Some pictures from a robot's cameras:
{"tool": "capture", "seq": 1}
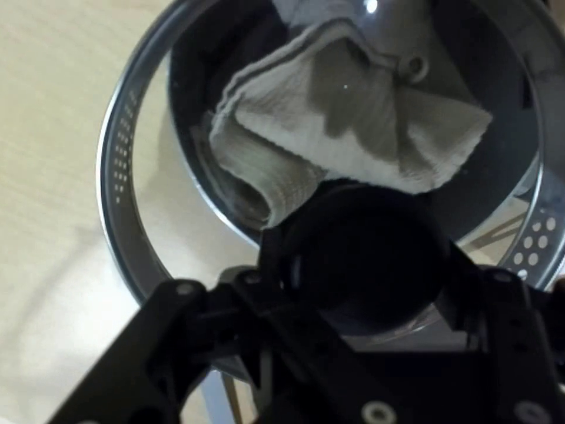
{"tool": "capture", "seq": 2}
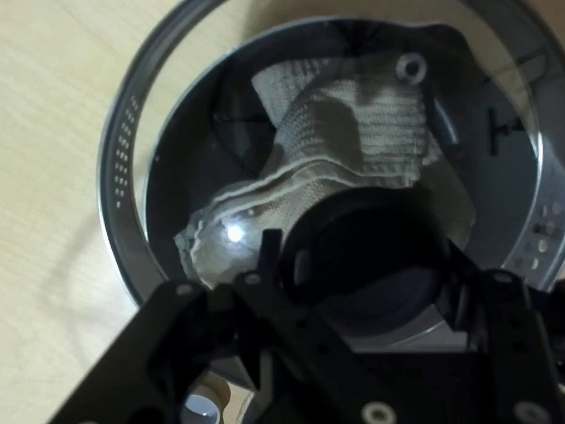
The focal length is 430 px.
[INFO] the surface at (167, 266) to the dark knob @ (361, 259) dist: 12.3 cm
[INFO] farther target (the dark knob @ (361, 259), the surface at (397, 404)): The dark knob @ (361, 259)
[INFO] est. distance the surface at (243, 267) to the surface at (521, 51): 15.9 cm
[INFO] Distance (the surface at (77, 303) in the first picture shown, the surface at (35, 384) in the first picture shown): 8.0 cm
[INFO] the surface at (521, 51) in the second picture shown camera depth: 18.3 cm
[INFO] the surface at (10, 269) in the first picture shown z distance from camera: 32.7 cm
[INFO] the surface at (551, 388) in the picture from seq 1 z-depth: 7.5 cm
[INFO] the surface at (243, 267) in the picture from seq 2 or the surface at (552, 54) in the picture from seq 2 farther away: The surface at (243, 267) in the picture from seq 2
